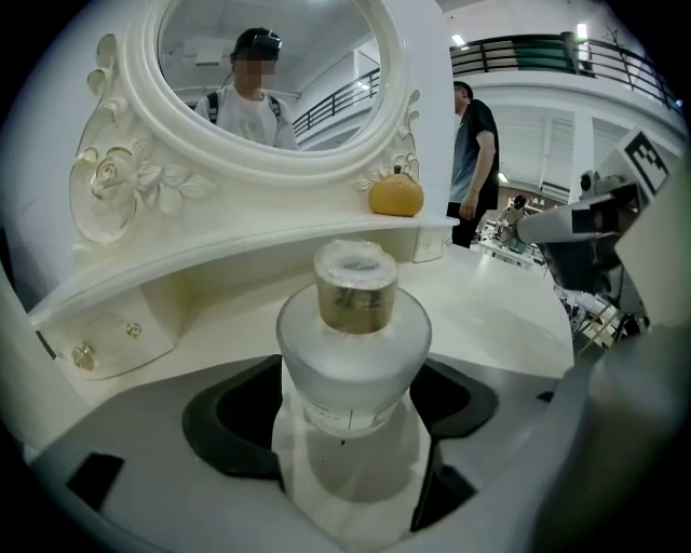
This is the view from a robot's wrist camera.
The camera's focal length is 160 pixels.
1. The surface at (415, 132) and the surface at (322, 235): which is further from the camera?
the surface at (415, 132)
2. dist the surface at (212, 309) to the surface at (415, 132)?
553 mm
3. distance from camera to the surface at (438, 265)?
320 mm
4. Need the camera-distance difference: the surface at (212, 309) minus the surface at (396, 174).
-81 mm
